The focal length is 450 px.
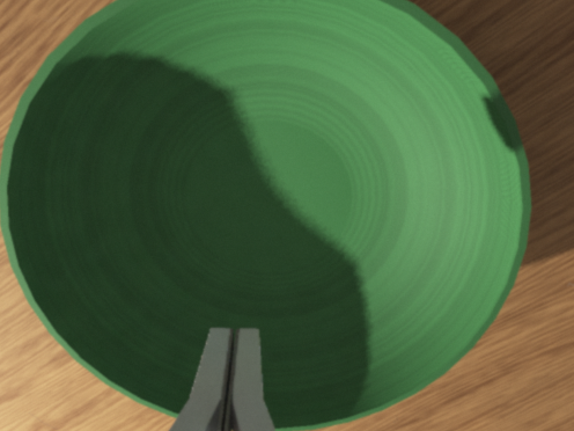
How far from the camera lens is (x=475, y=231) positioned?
0.185 m

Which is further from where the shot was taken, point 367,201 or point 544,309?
point 544,309

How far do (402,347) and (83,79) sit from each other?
0.172 metres

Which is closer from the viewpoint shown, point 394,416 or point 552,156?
point 552,156

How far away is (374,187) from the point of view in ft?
0.675

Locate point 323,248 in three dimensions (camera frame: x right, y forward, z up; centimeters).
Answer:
(1.8, 22.1, -1.6)

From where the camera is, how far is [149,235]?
21.2cm

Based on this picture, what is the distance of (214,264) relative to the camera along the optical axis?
0.735ft

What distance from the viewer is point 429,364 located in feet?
0.646

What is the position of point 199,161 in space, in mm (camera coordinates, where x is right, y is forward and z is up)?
(-39, 201, 24)

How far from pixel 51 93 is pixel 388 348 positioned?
17.4 cm

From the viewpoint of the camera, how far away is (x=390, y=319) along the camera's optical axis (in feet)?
0.709

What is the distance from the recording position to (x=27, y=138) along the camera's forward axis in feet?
0.498

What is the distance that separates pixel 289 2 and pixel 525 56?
0.104m

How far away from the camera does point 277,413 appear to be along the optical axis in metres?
0.213

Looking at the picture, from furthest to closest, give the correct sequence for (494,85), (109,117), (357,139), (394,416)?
(394,416) > (357,139) > (109,117) > (494,85)

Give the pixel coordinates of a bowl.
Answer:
(265,197)

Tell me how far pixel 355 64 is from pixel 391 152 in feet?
0.140
